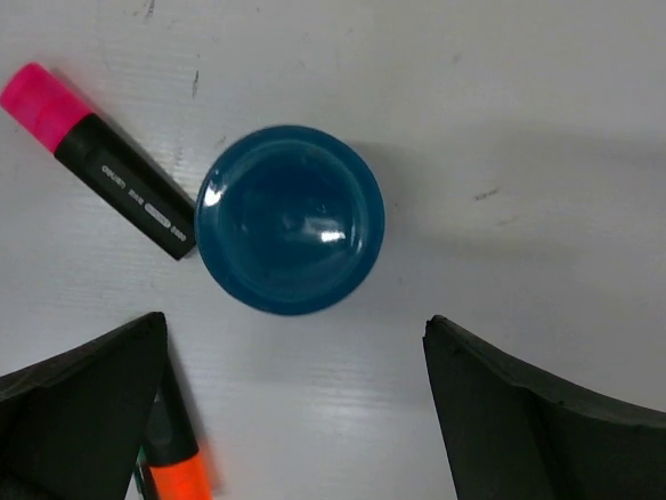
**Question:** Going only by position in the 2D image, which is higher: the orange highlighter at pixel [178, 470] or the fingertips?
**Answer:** The fingertips are higher in the 2D image.

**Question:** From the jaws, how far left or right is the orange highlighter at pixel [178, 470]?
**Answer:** It comes to 6.2 cm left.

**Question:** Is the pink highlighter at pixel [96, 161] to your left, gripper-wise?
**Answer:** Yes.

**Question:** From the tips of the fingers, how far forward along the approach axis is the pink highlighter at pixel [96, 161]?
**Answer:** Approximately 8.0 cm.

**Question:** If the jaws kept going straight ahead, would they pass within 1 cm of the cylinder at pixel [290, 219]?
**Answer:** No.

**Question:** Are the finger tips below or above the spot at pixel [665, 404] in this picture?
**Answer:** In the picture, the finger tips are above the spot at pixel [665, 404].

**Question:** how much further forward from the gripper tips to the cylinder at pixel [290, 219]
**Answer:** Approx. 2.6 cm.

